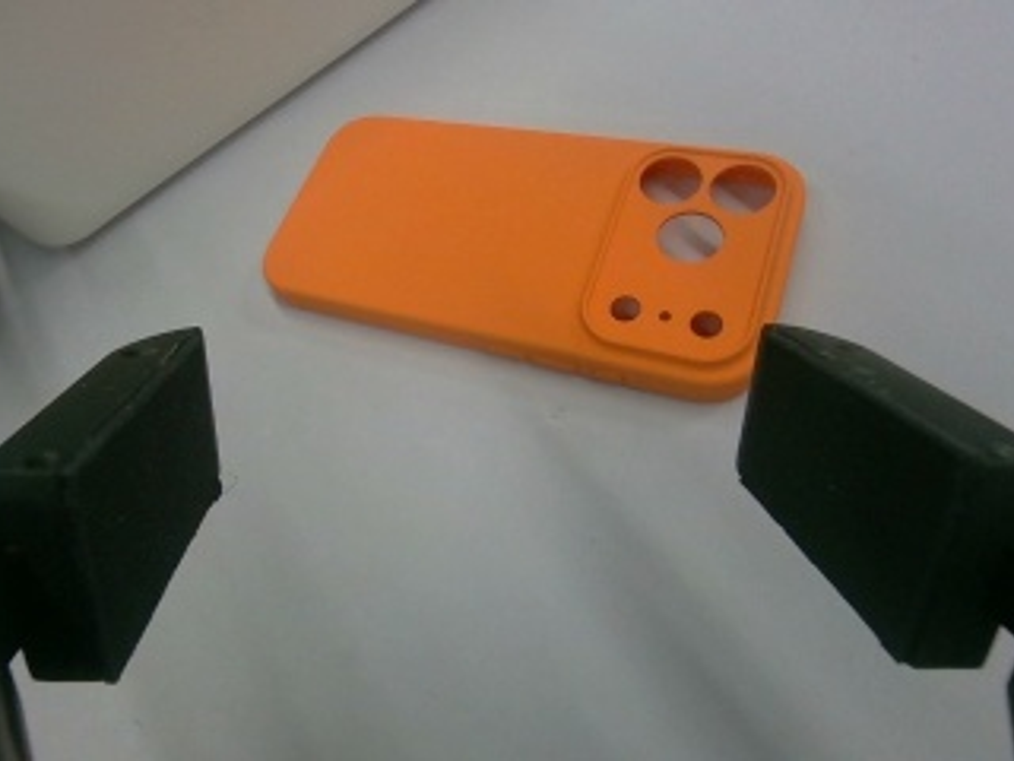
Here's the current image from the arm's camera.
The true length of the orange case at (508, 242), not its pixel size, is 151 millimeters.
